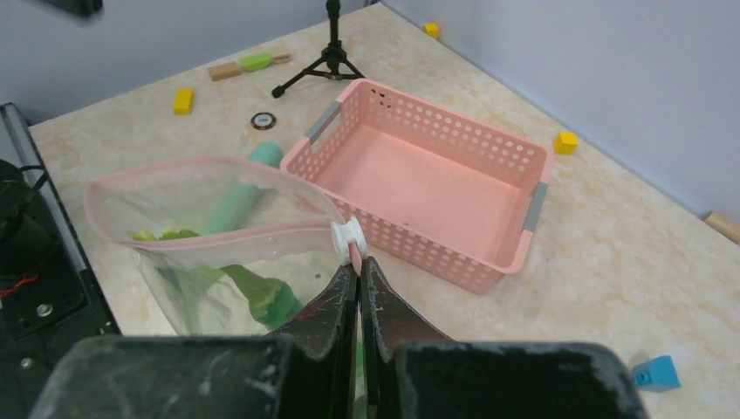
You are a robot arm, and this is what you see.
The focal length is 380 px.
Question: Need to know if point (547, 329) is further from the camera than point (548, 37).
(a) No
(b) Yes
Answer: (a) No

Question: Does the camera see point (370, 307) at a greater distance than point (509, 335)?
(a) No
(b) Yes
Answer: (a) No

Question: Distance from camera to point (104, 310): does it exceed 200 mm?
(a) Yes
(b) No
Answer: (a) Yes

Question: Give me the range from the camera to point (448, 156).
(a) 810 mm
(b) 577 mm
Answer: (b) 577 mm

Question: In this picture, how far from the camera is point (537, 209)?
(a) 434 mm
(b) 268 mm
(c) 705 mm
(d) 165 mm
Answer: (a) 434 mm

